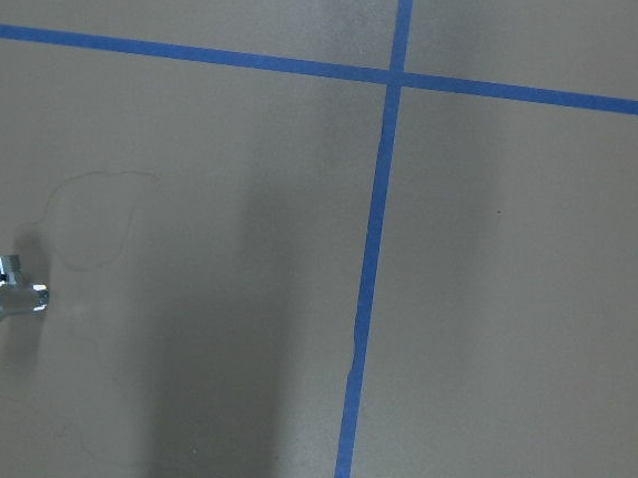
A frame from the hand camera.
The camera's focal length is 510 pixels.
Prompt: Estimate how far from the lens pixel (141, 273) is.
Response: The depth is 353 mm.

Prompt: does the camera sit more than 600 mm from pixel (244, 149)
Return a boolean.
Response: False

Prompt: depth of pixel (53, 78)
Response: Maybe 362 mm.

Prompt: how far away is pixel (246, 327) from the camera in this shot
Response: Roughly 349 mm from the viewpoint.

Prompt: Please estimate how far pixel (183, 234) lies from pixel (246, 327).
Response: I'd say 78 mm.

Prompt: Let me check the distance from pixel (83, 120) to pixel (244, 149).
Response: approx 117 mm

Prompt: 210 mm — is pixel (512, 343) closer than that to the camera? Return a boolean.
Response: False

